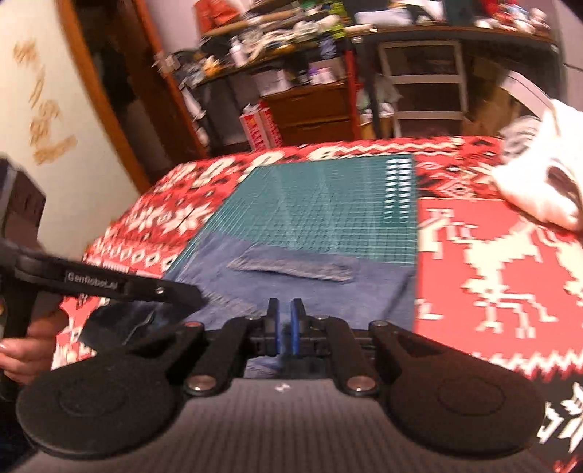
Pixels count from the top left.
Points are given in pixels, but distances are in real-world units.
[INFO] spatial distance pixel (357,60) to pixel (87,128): 138.6 centimetres
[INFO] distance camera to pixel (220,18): 126.4 centimetres
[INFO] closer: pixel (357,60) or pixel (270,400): pixel (270,400)
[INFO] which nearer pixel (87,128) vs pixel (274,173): pixel (274,173)
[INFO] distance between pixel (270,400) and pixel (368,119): 135.9 centimetres
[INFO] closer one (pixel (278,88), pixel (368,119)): pixel (368,119)
